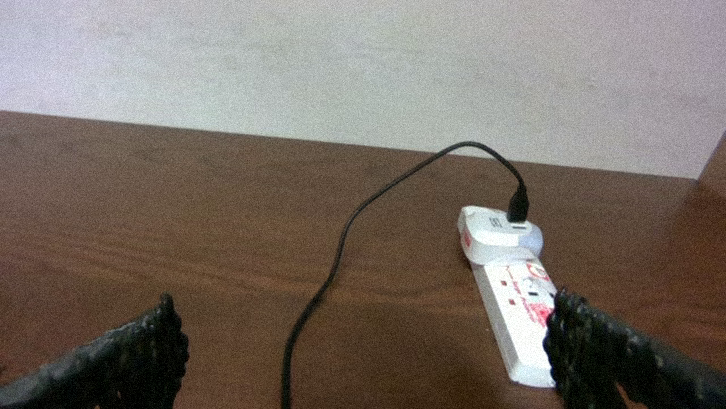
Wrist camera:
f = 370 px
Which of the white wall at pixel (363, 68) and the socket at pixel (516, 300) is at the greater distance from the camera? white wall
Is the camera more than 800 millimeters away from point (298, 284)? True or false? false
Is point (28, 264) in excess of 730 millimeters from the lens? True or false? false
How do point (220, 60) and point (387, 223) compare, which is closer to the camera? point (387, 223)
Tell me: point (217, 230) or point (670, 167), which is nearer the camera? point (217, 230)
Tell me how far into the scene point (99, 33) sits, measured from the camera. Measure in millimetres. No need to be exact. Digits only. 538
